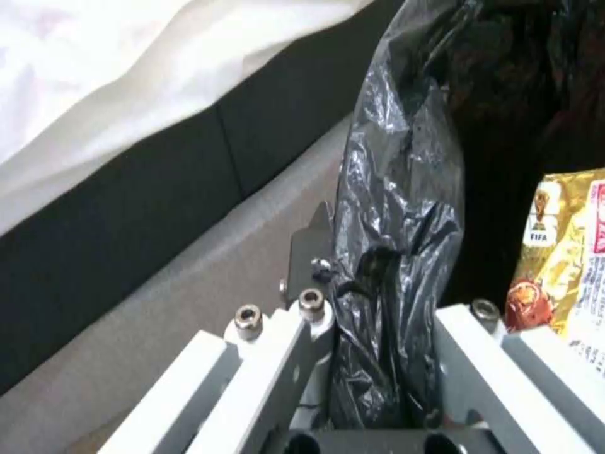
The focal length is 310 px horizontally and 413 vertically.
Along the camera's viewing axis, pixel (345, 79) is 42 cm out.
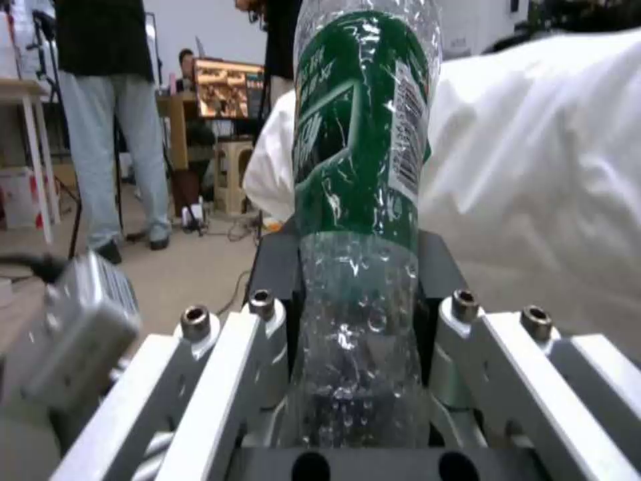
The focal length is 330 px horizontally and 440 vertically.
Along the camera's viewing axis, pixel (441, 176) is 32 cm out.
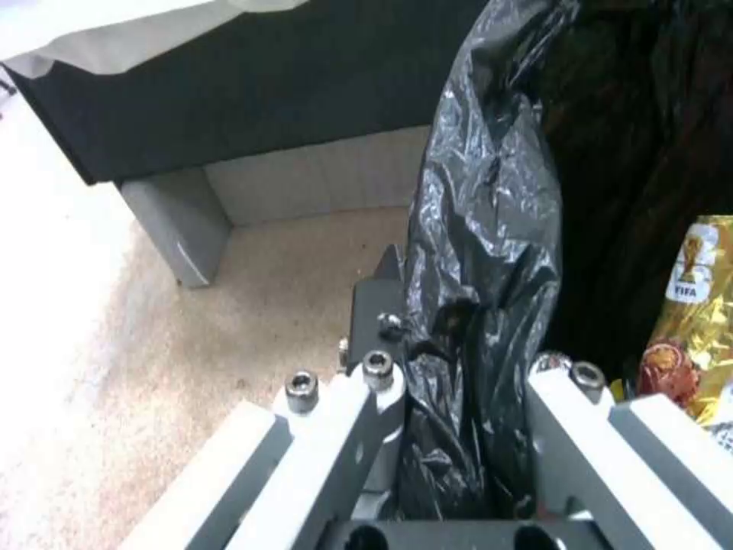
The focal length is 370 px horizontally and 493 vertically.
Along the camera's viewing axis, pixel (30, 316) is 65 cm out.
